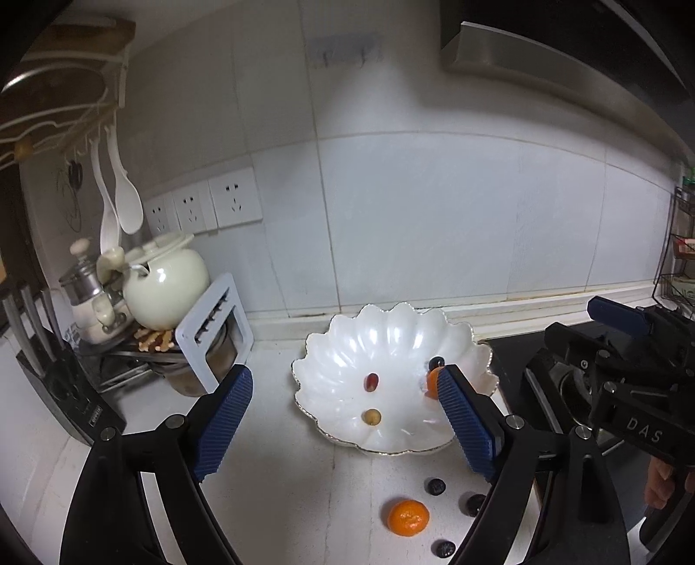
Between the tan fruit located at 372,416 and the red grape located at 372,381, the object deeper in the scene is the red grape.
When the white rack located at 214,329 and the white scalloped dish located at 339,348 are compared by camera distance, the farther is the white scalloped dish.
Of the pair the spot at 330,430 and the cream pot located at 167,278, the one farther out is the cream pot located at 167,278.
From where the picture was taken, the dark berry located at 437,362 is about 39 centimetres away.
